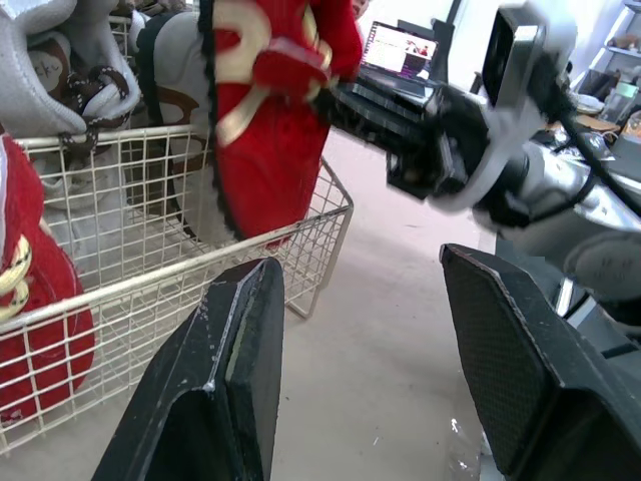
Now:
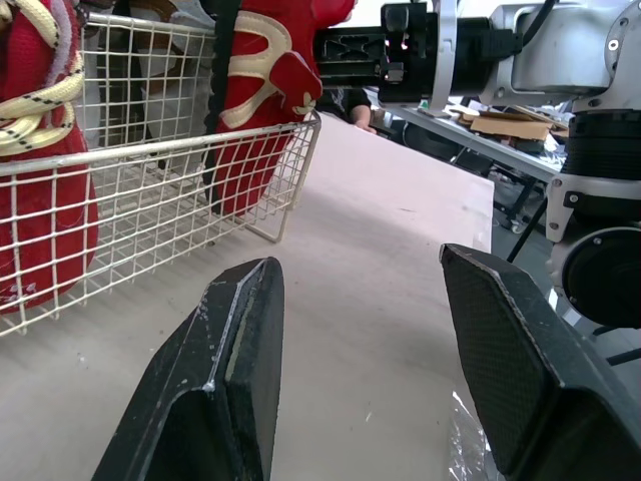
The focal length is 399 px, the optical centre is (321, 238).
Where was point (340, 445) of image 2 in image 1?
[351, 467]
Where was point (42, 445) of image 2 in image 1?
out of view
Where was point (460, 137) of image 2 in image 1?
hidden
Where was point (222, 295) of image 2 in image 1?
on the gripper
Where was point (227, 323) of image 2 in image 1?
on the gripper
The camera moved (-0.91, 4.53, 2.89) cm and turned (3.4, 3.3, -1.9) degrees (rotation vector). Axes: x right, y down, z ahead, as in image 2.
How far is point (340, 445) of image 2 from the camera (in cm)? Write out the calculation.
Same point in image 1: (351, 467)
Lens distortion: small
With the camera's turn undone = (351, 467) rotated by (-3.4, -3.3, 1.9) degrees = (320, 500)
Parallax in y = 500 - 445 = 55 px
Pixels from centre = 500 - 238 = 262 px
Depth = (focal length * move down - pixels from centre * move ahead) / parallax = (399 * 4.53 - 262 * 2.89) / 55 = (1807.47 - 757.18) / 55 = 1050.29 / 55 = 19.1 cm
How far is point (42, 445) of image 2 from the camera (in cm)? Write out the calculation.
Same point in image 1: out of view, so can't triangulate
Depth by eye ~ 15.4 cm
